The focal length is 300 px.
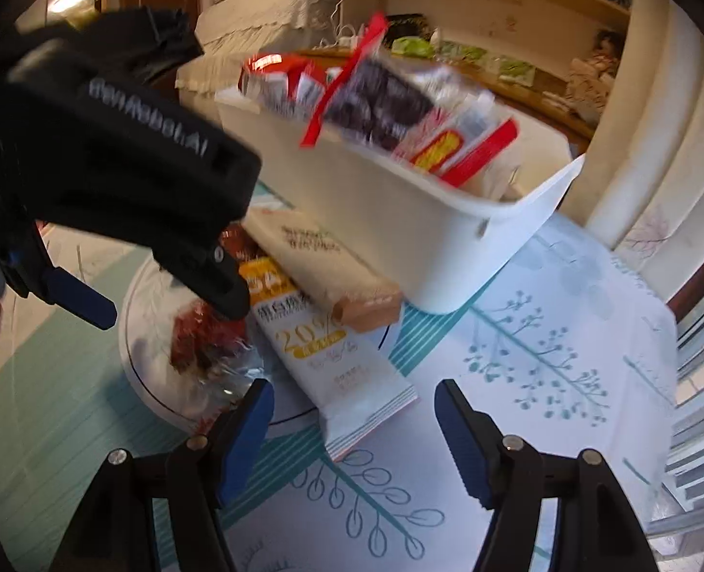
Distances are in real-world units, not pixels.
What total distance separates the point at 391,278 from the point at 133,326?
178 mm

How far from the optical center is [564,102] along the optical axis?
64.3 centimetres

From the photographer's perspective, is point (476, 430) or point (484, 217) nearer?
point (476, 430)

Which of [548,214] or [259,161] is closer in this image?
[259,161]

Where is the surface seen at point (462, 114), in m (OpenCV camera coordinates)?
(0.052, -0.083, 0.118)

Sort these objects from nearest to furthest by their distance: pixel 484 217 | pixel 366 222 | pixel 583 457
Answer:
pixel 583 457, pixel 484 217, pixel 366 222

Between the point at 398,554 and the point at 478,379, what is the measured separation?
0.103 m

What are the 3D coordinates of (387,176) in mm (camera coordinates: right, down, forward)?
(16, -49, 125)

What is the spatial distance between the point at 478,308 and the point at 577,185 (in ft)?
0.834

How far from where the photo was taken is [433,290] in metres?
0.153

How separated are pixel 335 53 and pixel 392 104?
41.48 inches

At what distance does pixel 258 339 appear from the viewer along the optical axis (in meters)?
0.147

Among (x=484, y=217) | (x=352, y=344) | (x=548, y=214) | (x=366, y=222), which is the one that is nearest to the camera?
(x=484, y=217)

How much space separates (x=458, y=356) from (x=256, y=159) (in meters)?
0.146

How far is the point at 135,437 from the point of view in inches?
4.53

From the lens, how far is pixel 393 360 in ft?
0.514

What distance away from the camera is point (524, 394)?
5.61 inches

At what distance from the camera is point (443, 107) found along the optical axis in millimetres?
117

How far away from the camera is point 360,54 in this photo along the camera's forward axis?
0.096 m

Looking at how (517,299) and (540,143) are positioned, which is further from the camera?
(540,143)

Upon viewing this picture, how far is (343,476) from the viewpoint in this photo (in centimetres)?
11.6

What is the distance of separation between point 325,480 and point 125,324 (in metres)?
0.169

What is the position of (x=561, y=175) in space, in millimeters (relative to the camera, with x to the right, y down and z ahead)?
(130, -72, 141)
